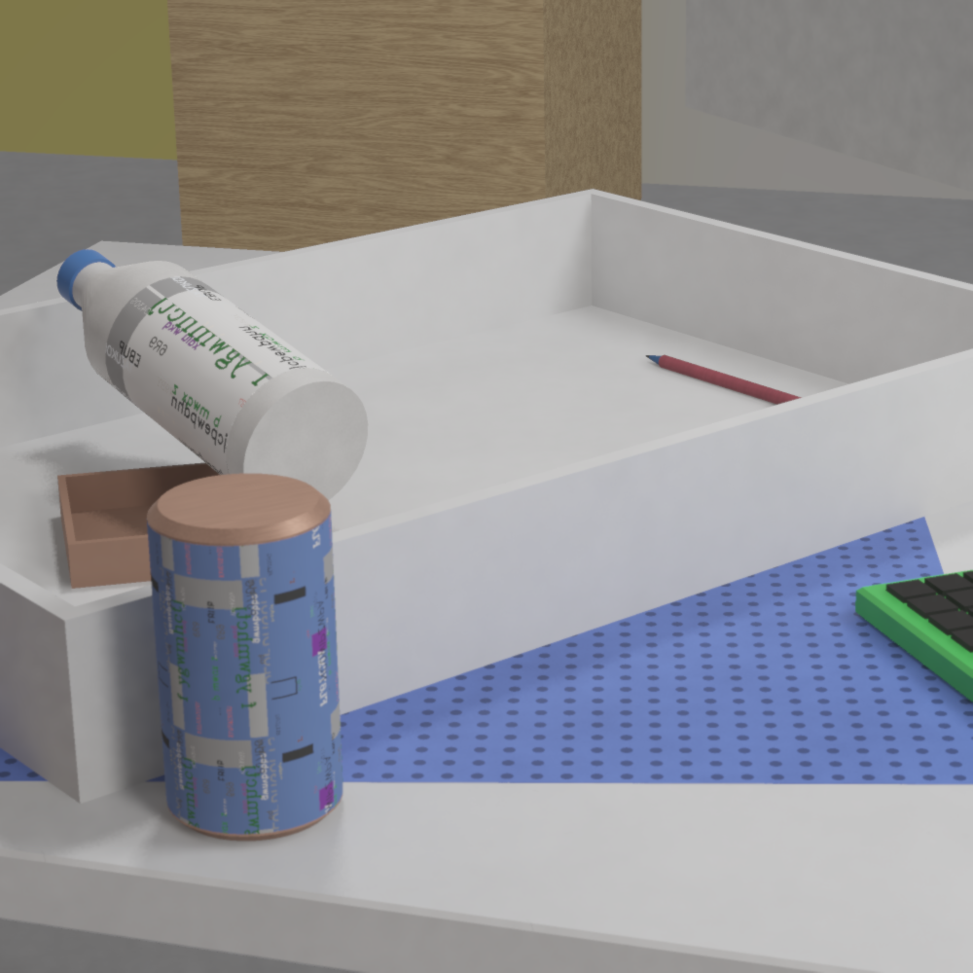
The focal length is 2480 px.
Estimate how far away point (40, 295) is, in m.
1.627
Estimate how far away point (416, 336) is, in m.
1.484
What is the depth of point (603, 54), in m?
3.401
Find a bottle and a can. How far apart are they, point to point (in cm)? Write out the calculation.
Bottle: at (214, 373), depth ≈ 115.0 cm
Can: at (246, 655), depth ≈ 87.5 cm
Gap in the image plane ≈ 12.0 cm
Depth gap = 115.0 − 87.5 = 27.5 cm
Straight-line distance = √(gap in the image plane² + depth gap²) = √(12.0² + 27.5²) = 30.0 cm
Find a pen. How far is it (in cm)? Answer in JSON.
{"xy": [722, 379], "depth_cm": 139.4}
